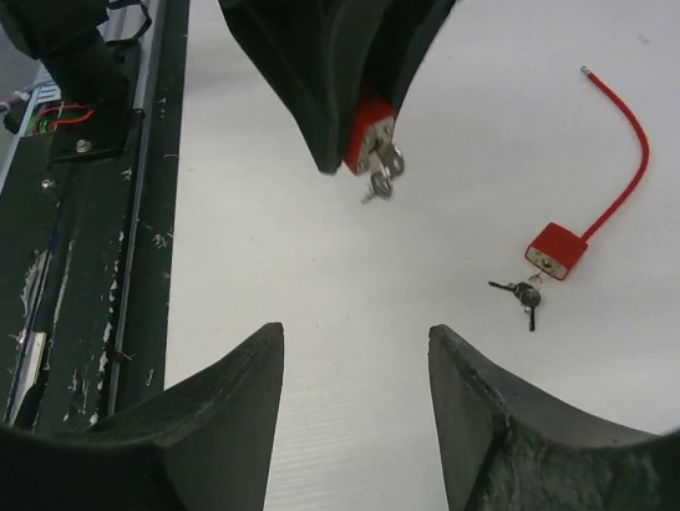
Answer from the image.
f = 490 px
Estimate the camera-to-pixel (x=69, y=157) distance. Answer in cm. about 47.4 cm
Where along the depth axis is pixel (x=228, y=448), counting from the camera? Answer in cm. about 8.6 cm
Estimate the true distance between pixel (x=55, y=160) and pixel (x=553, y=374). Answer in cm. about 47.4 cm
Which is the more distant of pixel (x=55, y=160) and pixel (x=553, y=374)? pixel (x=55, y=160)
